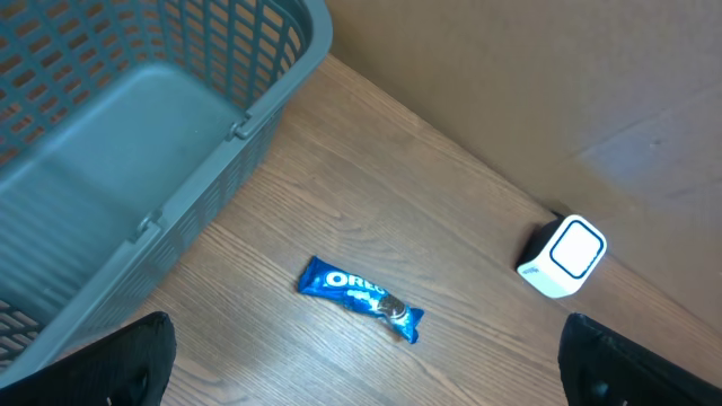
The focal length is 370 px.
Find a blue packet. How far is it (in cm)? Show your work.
Pixel: (327, 282)
Edge pixels: (304, 272), (416, 324)
Size in pixels = sqrt((416 - 304)^2 + (324 - 272)^2) = 123 px
Real size ≈ 17.8 cm
Distance = focal length * real size / size in pixels = 370 * 17.8 / 123 = 53.5 cm
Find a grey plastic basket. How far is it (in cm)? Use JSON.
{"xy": [149, 84], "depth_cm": 54.8}
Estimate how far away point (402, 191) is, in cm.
63.5
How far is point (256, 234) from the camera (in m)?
0.540
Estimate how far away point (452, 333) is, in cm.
58.2
